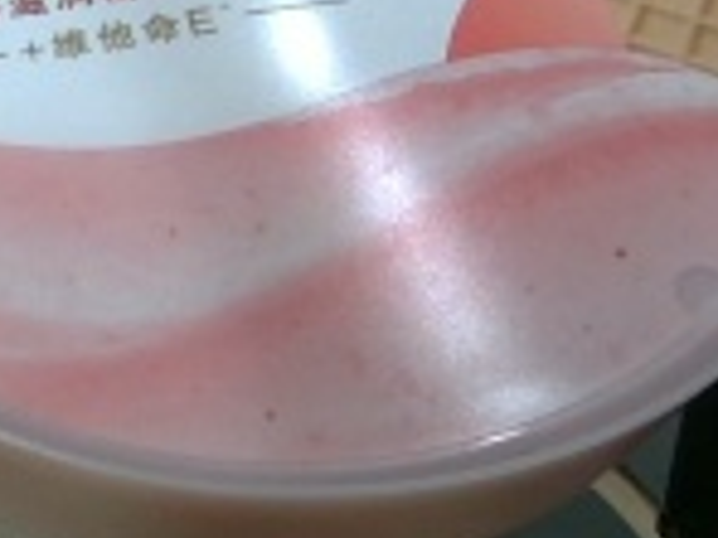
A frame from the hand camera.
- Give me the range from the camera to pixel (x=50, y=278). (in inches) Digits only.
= 2.4
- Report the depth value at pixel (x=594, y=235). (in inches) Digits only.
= 2.8
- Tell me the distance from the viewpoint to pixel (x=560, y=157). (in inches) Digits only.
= 2.9
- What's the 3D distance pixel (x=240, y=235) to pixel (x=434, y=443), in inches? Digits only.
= 0.7
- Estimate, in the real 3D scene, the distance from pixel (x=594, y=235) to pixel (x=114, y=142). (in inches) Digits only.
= 1.2
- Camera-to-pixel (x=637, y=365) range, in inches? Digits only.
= 2.7
